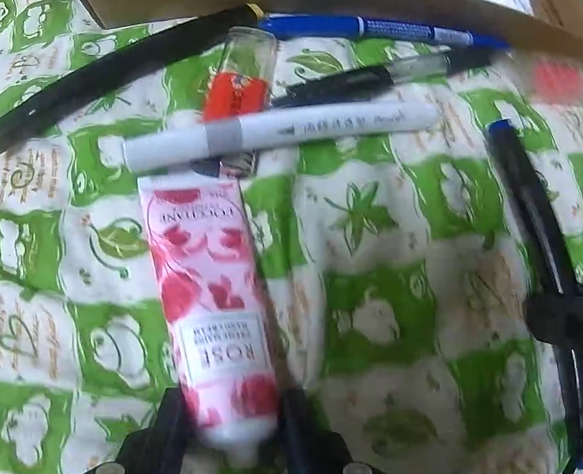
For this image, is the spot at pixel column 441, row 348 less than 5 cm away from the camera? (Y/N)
N.

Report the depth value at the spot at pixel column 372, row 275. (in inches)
5.2 in.

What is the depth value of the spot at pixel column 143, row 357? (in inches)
4.4 in.

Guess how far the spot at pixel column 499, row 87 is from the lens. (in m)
0.168 m.

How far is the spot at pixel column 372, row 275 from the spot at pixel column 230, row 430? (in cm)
7.1 cm.

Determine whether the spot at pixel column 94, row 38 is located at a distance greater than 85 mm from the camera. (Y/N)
Y.

